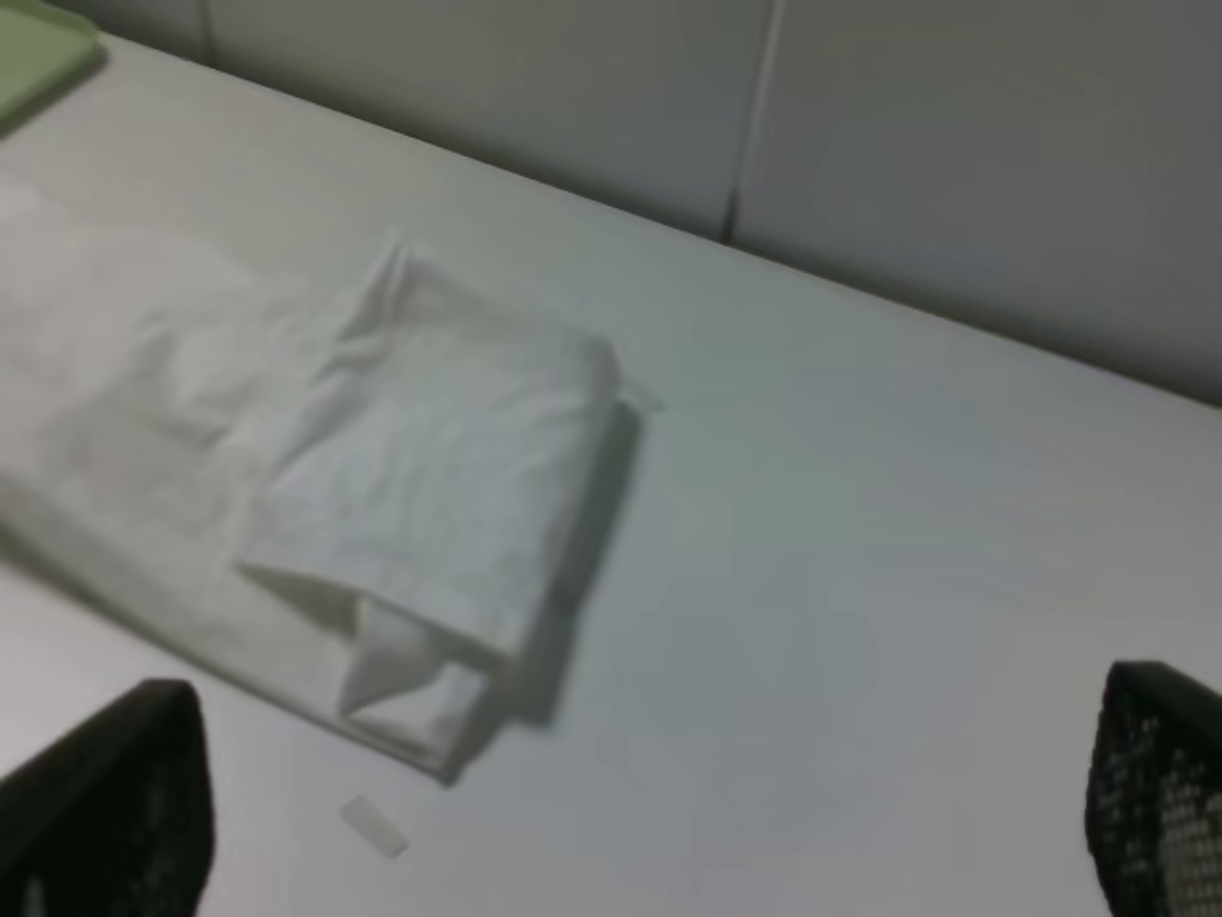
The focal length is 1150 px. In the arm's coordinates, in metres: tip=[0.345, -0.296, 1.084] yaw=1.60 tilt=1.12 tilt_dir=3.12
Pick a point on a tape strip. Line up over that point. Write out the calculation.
Tape strip: at (375, 826)
Going straight down, the gripper lands: below the image
Error right in the image ≈ -0.055 m
Error up in the image ≈ 0.125 m
Image right, in the arm's axes = (cos(yaw), sin(yaw)) = (cos(1.60), sin(1.60)) = (-0.029, 1.000)
Image up, in the arm's axes = (-sin(yaw), cos(yaw)) = (-1.000, -0.029)
Move = error right × image right + error up × image up = -0.055 × (-0.029, 1.000) + 0.125 × (-1.000, -0.029) = (-0.123, -0.059) m
Target = tip + move = (0.345, -0.296) + (-0.123, -0.059) = (0.222, -0.355) m
Distance to move = √((-0.123)² + (-0.059)²) = 0.136 m
Already lined up (within 0.02 m)? 0.136 ≥ 0.02, so no
